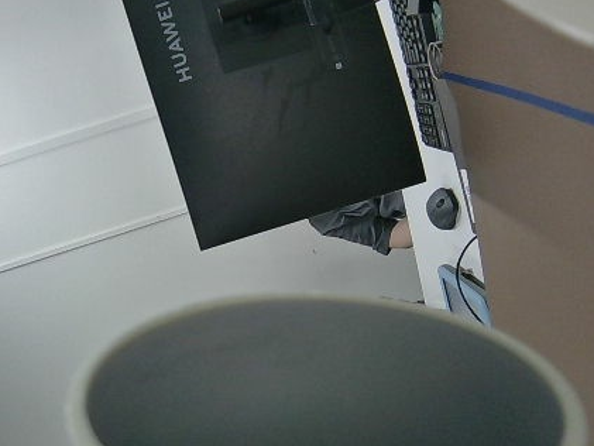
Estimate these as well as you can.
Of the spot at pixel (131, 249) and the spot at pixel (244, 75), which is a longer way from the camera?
The spot at pixel (131, 249).

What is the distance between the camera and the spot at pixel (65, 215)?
2.68 m.

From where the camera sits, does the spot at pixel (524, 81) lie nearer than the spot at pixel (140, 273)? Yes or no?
Yes.

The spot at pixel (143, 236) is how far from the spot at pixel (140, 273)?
0.17 m.

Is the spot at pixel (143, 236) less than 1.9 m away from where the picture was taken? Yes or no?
No.

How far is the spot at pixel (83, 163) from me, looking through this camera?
2.63 m.

